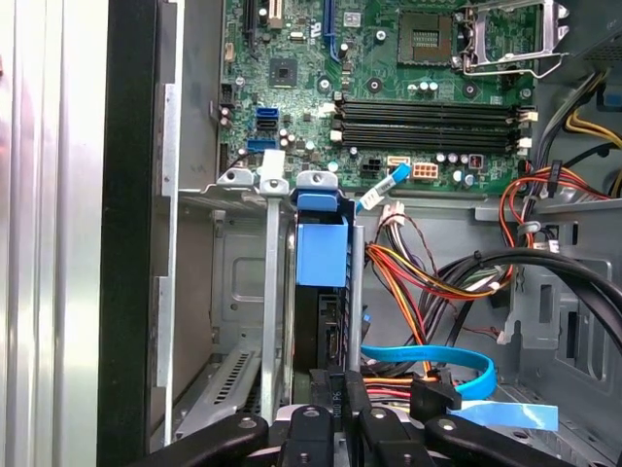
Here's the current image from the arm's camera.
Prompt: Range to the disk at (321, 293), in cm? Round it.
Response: 17 cm

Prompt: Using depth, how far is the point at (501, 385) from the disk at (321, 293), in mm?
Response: 222 mm

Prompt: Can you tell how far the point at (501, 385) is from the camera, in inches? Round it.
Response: 12 in

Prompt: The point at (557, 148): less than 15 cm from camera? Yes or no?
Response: no

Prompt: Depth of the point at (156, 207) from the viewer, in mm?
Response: 150 mm

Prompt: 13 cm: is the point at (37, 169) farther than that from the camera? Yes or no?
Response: yes

